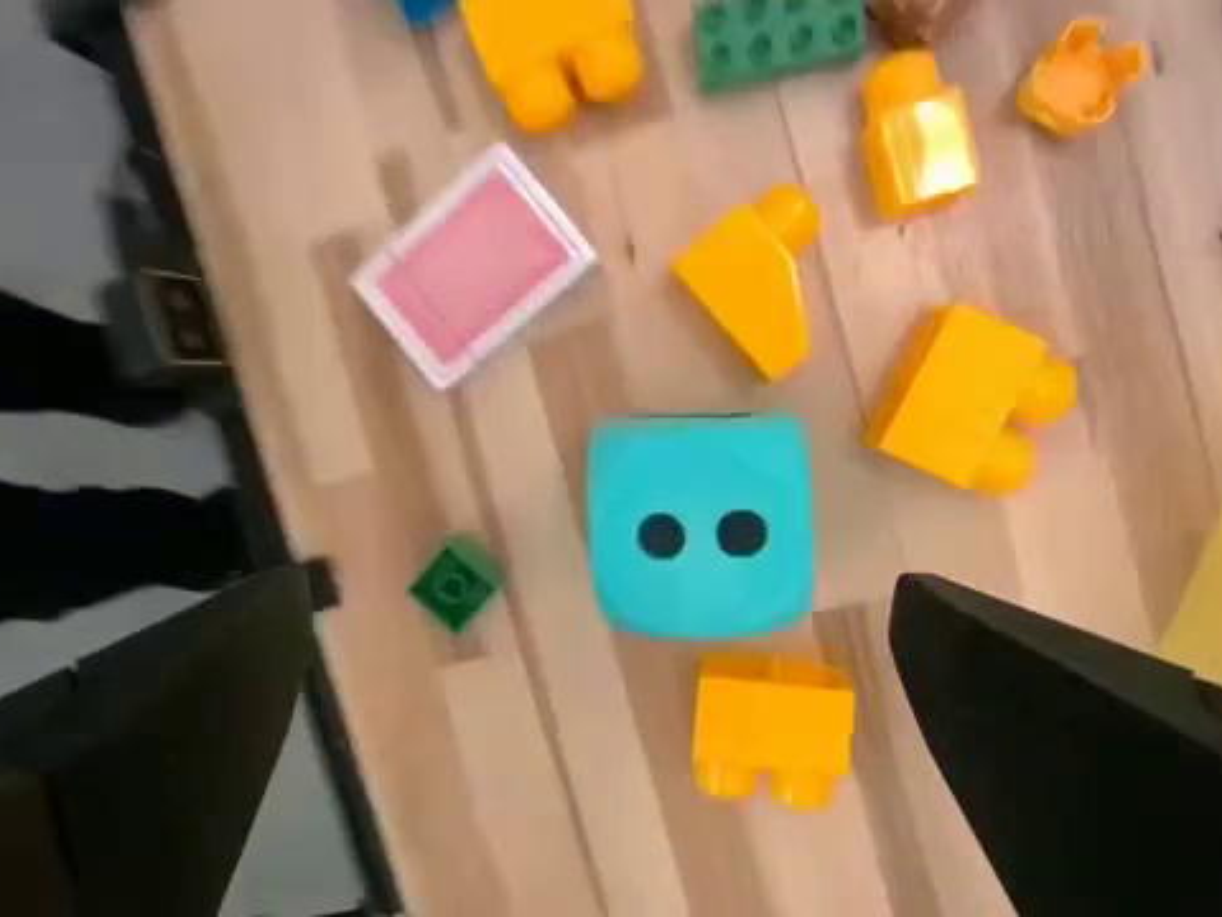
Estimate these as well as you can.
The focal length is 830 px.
[request] Starting your eye at the card at [472, 263] in the image and moving it to the yellow brick at [775, 727], does your gaze move right or left?
[reply] Right.
[request] Suppose something hits the die at [698, 520] on the side opposite the card at [472, 263]. Does the die at [698, 520] move right or left in the image?
[reply] Left.
